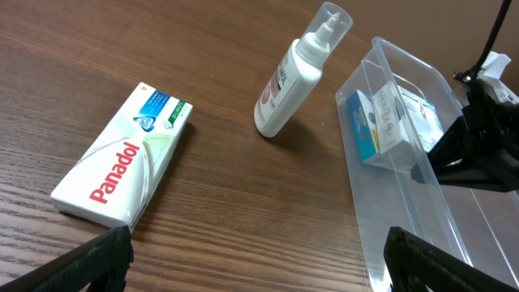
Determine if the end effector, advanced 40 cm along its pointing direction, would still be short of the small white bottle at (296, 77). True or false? False.
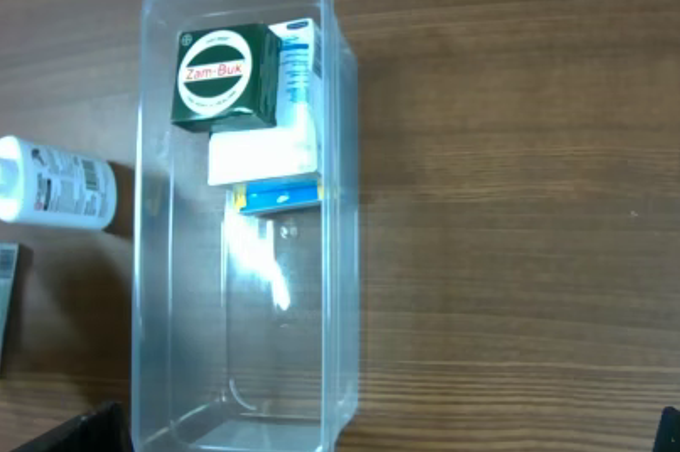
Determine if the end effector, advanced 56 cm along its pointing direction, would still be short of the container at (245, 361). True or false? False.
